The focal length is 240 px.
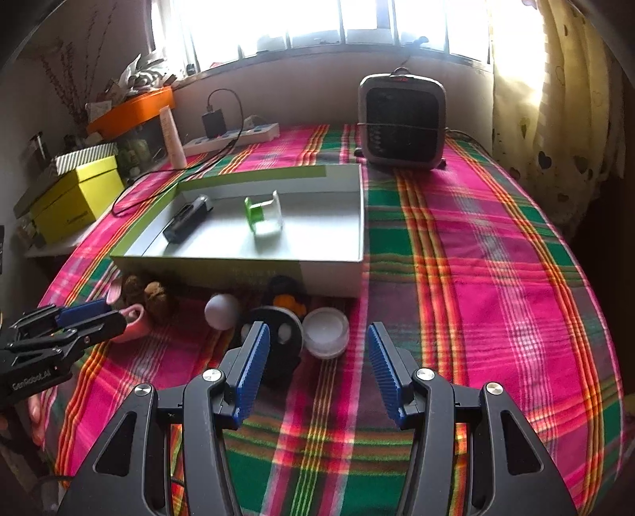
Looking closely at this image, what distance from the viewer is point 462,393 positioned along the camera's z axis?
2.63 inches

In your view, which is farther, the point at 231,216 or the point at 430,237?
the point at 231,216

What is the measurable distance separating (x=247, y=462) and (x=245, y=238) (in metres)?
0.19

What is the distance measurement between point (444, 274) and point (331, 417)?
5.21 inches

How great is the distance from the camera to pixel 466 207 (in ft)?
0.77

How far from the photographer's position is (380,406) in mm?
114

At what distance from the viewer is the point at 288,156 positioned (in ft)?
1.19

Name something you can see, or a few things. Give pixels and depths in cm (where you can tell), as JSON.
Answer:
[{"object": "small grey fan heater", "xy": [403, 118], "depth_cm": 25.1}, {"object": "shallow clear round container", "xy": [326, 332]}, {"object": "white ball", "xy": [221, 312], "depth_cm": 14.5}]

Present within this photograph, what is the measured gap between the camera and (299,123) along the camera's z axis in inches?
22.28

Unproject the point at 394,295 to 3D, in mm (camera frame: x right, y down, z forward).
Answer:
(56, 20, 165)

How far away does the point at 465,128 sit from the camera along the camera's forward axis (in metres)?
0.49

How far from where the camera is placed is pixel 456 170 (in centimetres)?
30.5

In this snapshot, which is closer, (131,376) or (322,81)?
(131,376)

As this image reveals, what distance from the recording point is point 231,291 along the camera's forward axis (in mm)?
181

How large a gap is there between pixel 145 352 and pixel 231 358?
0.391 feet

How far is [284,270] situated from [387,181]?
0.649ft

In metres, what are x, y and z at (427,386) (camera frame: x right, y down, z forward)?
(0.038, 0.040, 0.069)

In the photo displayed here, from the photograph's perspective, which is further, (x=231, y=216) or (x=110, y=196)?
(x=110, y=196)
